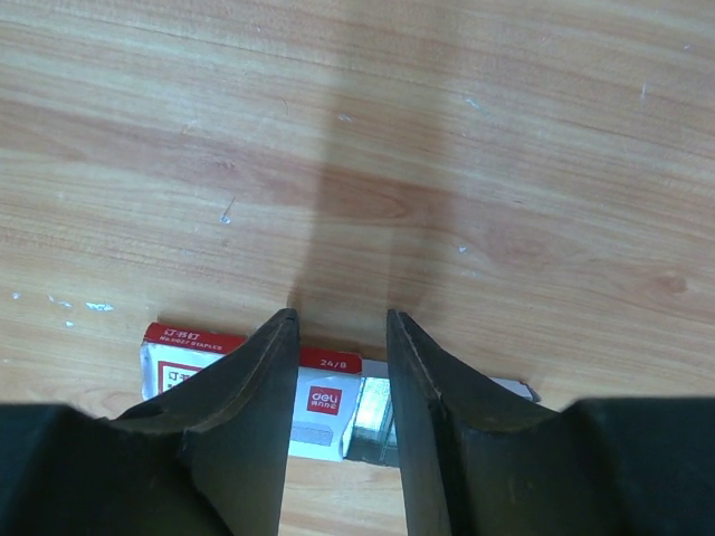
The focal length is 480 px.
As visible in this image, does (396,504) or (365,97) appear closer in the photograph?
(365,97)

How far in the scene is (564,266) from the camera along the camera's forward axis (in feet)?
0.465

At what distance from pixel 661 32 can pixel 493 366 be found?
103mm

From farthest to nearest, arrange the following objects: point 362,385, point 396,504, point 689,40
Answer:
1. point 396,504
2. point 362,385
3. point 689,40

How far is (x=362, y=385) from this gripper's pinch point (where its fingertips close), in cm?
2.3

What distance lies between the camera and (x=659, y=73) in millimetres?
118

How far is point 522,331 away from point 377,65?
0.091 meters

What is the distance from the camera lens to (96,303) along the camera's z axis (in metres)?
0.151

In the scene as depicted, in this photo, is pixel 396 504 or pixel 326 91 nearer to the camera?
pixel 326 91

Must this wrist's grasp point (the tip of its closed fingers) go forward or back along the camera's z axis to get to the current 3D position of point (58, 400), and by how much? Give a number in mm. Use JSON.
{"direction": "forward", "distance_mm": 21}

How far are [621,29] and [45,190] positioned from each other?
0.518 ft

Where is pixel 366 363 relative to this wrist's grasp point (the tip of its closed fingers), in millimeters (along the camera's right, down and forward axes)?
(13, 14, 6)

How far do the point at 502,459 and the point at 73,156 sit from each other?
5.29 inches

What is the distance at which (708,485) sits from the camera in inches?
1.21

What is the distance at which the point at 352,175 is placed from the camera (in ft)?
0.430

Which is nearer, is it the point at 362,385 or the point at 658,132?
the point at 658,132

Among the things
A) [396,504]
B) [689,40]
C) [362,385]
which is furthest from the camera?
[396,504]

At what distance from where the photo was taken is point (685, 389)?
16.1 centimetres

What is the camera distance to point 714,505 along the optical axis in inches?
1.19

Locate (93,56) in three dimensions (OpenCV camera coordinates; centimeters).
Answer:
(-6.7, -5.4, 11.9)

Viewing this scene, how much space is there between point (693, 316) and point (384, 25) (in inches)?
4.95

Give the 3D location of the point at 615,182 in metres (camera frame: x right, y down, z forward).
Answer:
(0.069, -0.023, 0.130)

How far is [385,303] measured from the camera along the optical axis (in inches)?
5.85

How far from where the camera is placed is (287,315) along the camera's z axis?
0.462 feet

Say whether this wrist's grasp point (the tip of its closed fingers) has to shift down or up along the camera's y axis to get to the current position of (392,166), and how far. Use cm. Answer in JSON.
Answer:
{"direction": "up", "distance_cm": 4.4}

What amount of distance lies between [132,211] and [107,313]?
38 mm

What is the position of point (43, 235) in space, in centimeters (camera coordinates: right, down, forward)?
(-9.5, -1.0, 14.1)
